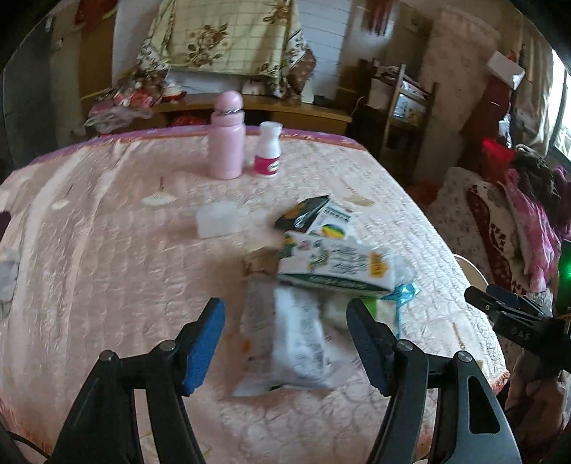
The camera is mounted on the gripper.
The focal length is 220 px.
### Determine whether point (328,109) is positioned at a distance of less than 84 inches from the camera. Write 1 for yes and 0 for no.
1

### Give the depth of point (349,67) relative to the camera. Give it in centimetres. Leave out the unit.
133.3

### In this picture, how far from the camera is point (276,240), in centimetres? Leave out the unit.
31.2

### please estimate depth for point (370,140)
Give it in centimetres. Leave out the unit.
139.5

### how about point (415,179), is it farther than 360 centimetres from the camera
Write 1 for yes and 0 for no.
0

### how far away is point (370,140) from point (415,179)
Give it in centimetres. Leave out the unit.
46.3

